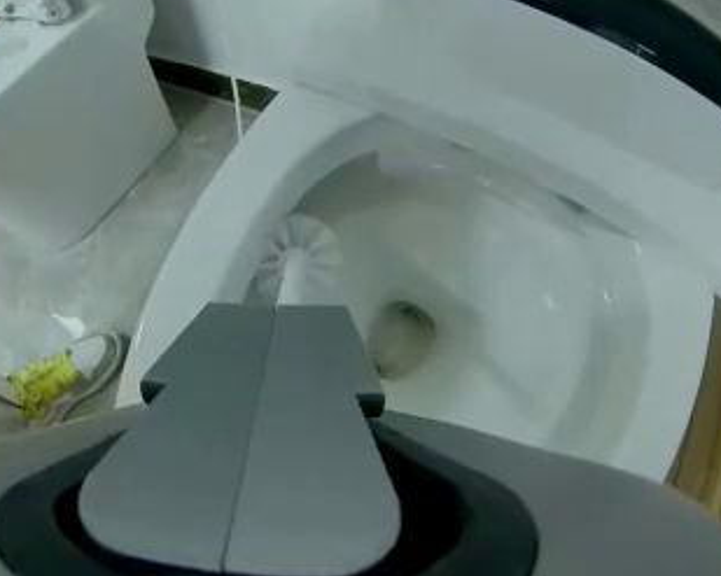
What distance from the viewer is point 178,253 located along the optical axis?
226 mm

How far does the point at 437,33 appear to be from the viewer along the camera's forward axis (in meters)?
0.231

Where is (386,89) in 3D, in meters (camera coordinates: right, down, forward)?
(0.026, -0.154, 0.257)

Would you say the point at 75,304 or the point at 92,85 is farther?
the point at 75,304

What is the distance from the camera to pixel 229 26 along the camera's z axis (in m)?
0.581

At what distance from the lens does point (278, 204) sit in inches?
10.05

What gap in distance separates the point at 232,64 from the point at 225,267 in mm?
708

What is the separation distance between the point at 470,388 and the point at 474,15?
0.341 m

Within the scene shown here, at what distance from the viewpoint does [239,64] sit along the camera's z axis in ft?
2.208

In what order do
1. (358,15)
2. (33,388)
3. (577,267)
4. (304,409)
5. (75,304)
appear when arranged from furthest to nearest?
1. (75,304)
2. (33,388)
3. (577,267)
4. (358,15)
5. (304,409)

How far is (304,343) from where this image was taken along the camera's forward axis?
0.112m

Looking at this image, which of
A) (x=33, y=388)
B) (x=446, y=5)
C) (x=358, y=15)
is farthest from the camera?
(x=33, y=388)

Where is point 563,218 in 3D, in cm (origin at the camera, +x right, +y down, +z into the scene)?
(19.6, -6.1, 32.7)

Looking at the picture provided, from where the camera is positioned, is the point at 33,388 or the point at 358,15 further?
the point at 33,388

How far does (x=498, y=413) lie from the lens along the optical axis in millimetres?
344

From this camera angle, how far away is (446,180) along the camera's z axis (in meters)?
0.371

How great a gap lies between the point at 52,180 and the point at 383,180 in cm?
61.7

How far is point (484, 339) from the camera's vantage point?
1.311 feet

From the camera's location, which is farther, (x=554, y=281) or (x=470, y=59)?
(x=554, y=281)

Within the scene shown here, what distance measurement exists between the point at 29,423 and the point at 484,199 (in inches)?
28.61

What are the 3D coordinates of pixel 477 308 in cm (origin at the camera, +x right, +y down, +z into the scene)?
(13.2, 2.5, 41.1)

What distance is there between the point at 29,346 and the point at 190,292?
2.268 ft

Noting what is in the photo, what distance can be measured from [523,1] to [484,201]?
0.684ft
